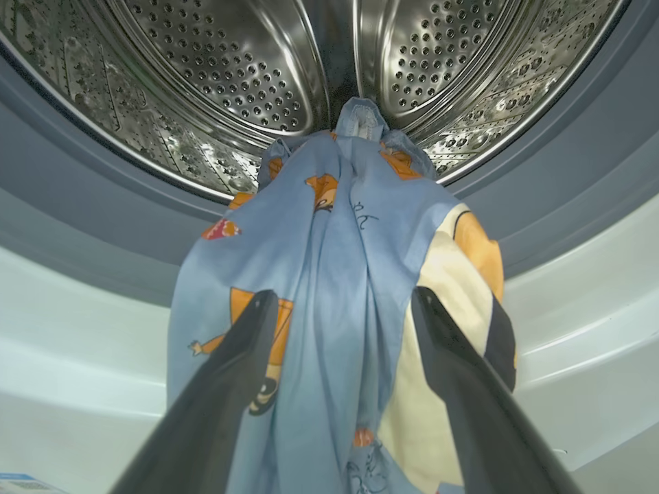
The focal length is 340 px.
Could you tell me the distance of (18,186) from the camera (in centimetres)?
13.0

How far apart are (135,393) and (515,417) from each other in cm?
19.7

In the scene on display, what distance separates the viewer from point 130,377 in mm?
189

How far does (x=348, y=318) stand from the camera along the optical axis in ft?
0.421

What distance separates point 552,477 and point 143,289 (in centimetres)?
15.4

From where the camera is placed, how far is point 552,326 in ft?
0.593

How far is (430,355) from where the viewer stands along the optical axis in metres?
0.083

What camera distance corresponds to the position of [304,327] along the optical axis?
0.129m

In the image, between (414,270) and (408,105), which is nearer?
(414,270)

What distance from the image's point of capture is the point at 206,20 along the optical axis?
0.388 m

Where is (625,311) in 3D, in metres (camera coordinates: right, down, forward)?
(0.158, 0.035, 0.169)

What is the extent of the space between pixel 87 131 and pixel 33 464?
0.231 metres

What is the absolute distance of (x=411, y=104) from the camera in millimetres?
443

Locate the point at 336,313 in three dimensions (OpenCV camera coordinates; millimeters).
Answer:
(3, 25, 130)

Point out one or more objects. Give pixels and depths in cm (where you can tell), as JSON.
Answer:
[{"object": "grey gasket", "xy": [52, 205], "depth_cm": 13.7}, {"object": "steel drum", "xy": [225, 69]}, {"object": "light blue cartoon-print garment", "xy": [341, 226], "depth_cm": 15.1}]

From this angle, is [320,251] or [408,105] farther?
[408,105]

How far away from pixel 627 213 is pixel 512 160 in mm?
58

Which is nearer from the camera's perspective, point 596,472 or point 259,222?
point 259,222
